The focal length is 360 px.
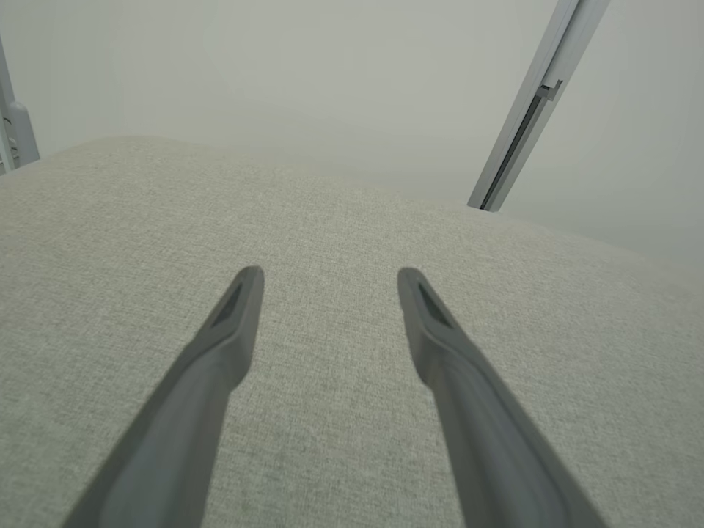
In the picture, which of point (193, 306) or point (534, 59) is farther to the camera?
point (534, 59)

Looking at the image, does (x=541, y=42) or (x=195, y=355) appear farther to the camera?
(x=541, y=42)

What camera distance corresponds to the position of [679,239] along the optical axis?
74.5 cm

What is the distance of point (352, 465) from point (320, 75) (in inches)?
25.26

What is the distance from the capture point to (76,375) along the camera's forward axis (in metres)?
0.17

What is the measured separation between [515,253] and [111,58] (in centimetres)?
78.6

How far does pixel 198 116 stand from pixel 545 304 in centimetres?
70.0

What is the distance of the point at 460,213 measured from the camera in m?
0.43

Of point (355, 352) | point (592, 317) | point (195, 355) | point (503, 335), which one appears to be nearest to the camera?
point (195, 355)

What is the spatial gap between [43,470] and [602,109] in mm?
834

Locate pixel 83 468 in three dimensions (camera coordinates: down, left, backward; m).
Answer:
(0.085, 0.110, -0.142)

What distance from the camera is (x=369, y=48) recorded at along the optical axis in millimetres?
603

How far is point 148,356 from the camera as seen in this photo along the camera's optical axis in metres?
0.19

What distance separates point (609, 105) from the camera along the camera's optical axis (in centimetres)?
62.2

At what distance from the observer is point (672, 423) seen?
0.732ft

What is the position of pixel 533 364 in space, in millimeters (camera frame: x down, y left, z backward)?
(65, -118, -237)

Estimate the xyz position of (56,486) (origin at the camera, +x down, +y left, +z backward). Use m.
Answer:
(0.088, 0.116, -0.135)

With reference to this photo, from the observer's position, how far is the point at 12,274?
0.688 feet

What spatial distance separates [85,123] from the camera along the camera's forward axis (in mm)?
729

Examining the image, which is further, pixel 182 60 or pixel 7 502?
pixel 182 60

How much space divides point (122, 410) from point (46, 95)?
2.851 ft

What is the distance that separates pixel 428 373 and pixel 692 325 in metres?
0.37

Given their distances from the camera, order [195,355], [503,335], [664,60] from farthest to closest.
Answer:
[664,60], [503,335], [195,355]
